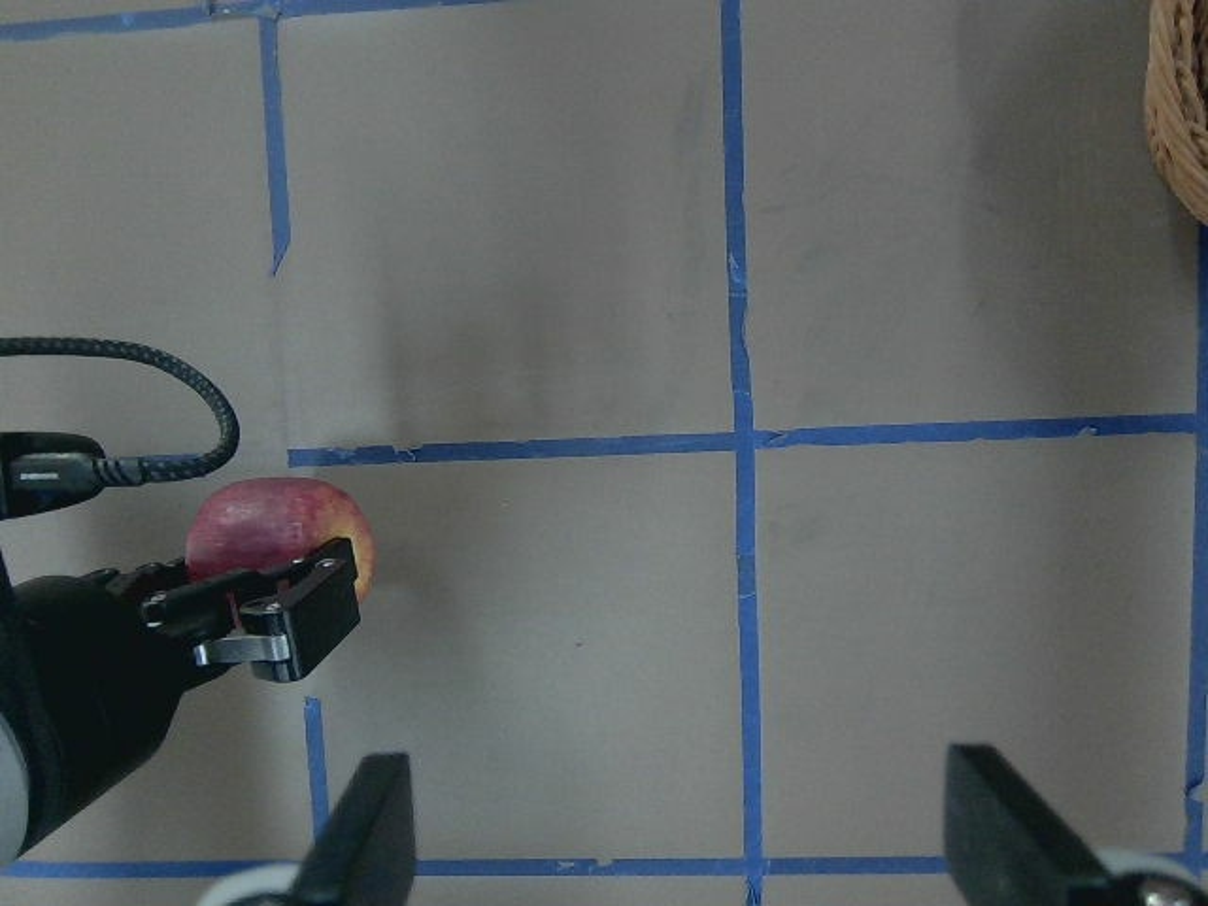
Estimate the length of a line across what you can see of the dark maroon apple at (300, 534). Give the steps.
True span: about 8.0 cm
Endpoints: (192, 521), (372, 544)
Span in the image = sqrt((372 - 192)^2 + (544 - 521)^2) = 181 px
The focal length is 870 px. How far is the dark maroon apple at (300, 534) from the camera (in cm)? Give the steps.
Depth = focal length * true span / span in the image = 870 * 8.0 / 181 = 38.5 cm
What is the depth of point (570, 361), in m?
0.467
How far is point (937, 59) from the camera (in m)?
0.441
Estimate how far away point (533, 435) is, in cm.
47.3
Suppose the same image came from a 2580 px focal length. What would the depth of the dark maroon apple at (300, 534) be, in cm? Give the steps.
Depth = focal length * true span / span in the image = 2580 * 8.0 / 181 = 114.0 cm
